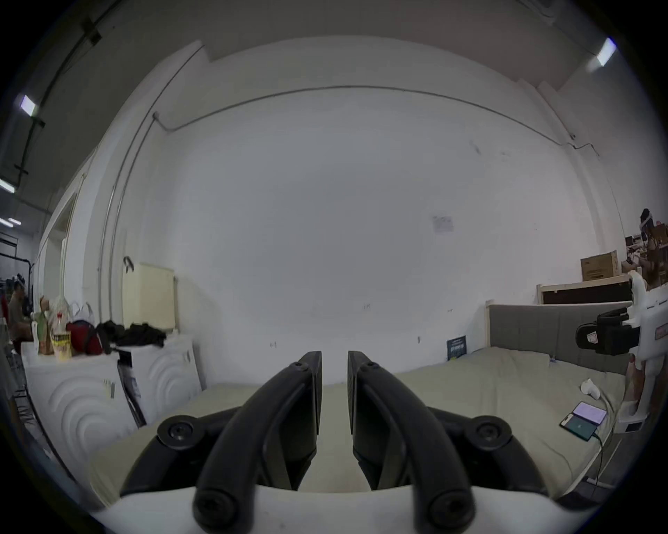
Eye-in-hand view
depth to the point at column 250, row 359 (metres) = 1.21
depth to the point at column 370, row 331 (metres) = 1.24
depth to the point at column 192, row 286 (metres) = 1.29
depth to the point at column 249, row 114 (metres) = 1.53
depth to the point at column 439, row 161 (metres) = 1.42
